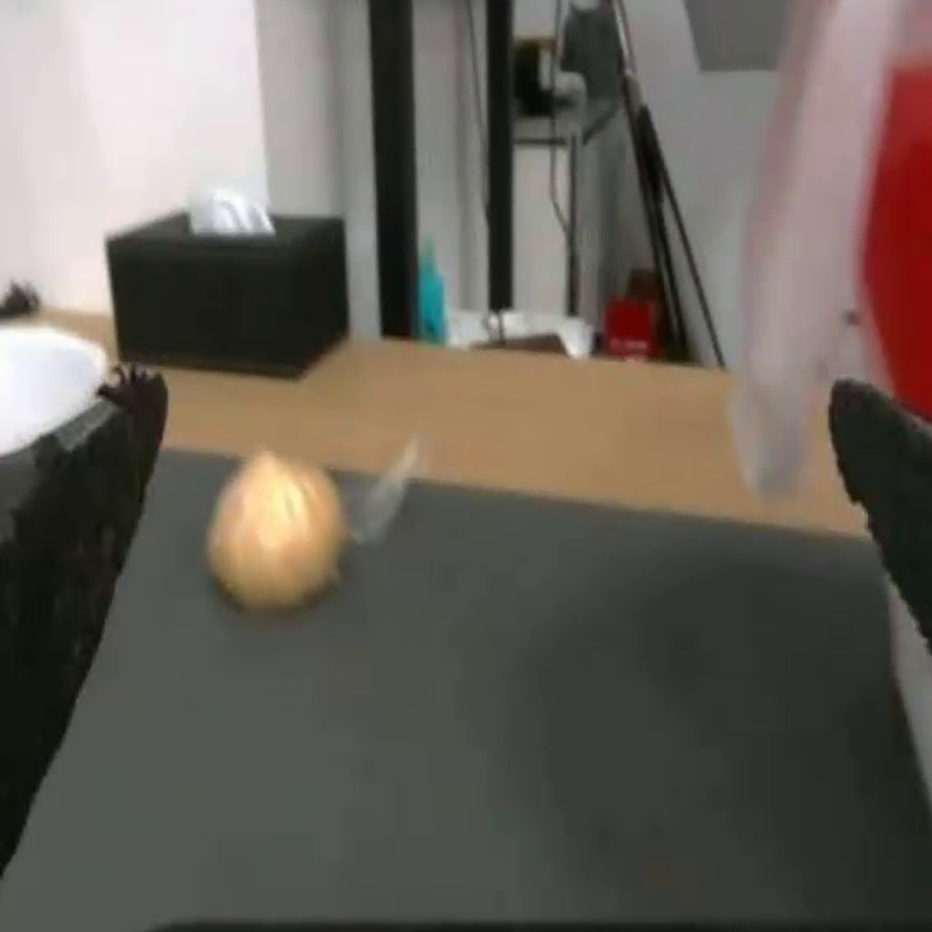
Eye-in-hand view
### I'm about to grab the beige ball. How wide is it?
7.3 centimetres

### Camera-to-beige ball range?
43.7 centimetres

